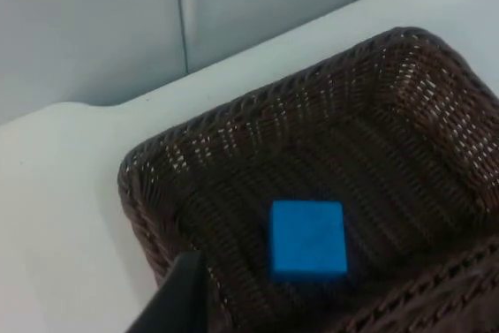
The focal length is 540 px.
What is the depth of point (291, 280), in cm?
39.6
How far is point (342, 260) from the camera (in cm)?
36.8
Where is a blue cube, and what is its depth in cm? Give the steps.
Position in the image: (307, 245)
Edges: (308, 200), (308, 279)
Size in the image = 279 - 200 = 79 px
Physical size: about 5.4 cm
Depth = focal length * physical size / size in the image = 540 * 5.4 / 79 = 36.9 cm
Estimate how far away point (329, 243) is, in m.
0.372
